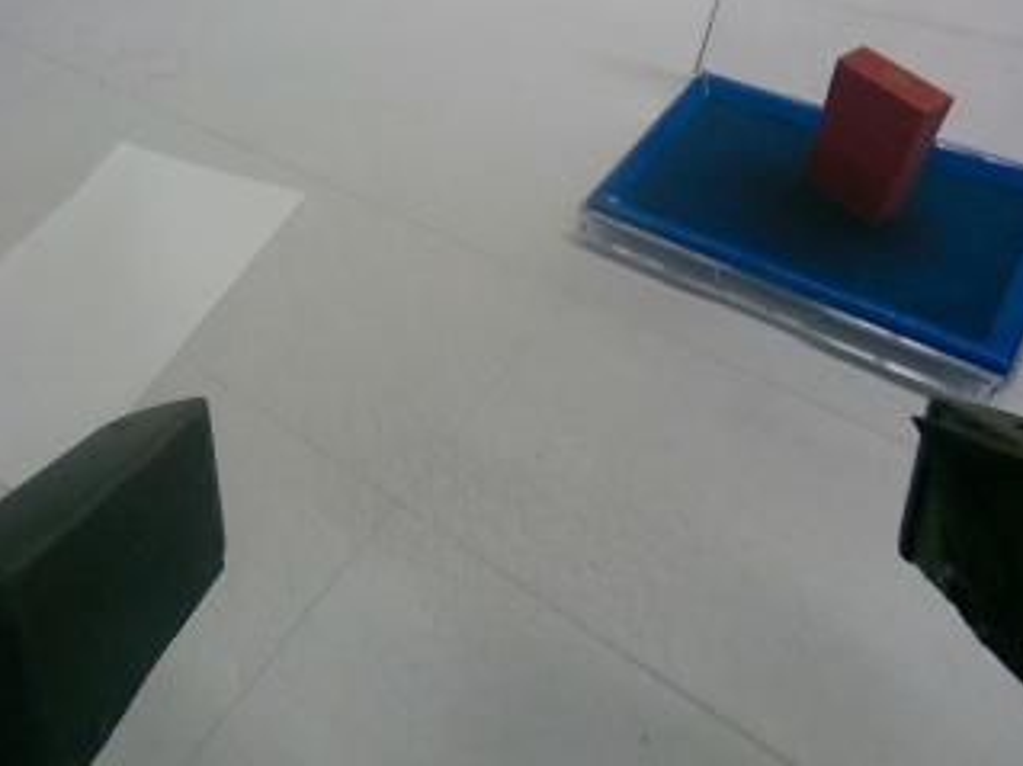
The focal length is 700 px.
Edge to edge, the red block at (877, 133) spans 3.3 cm.
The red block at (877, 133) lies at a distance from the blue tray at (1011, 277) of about 5.9 cm.
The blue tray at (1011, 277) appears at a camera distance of 20.4 cm.
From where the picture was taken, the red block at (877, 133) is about 20.1 cm away.
